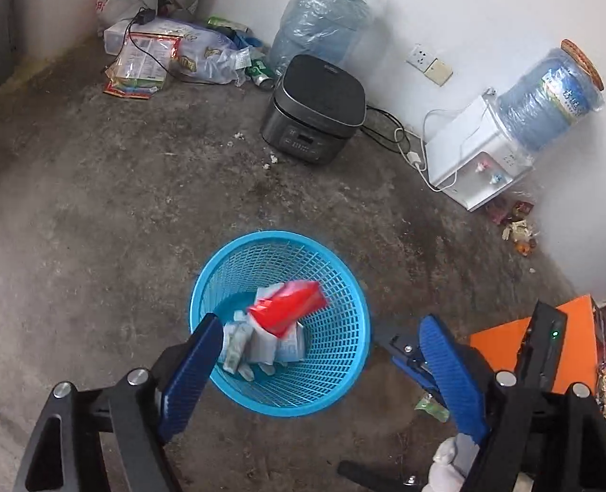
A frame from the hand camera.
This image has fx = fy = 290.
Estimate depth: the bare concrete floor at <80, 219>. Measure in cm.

48.8 centimetres

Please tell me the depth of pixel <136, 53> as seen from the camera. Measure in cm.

62.4 centimetres

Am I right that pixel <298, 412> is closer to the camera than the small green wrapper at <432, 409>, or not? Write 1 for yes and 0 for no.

1

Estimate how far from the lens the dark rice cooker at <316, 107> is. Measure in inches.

24.7 inches

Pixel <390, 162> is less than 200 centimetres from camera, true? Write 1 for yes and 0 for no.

1

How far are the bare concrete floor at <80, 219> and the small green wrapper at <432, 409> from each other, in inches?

37.0 inches

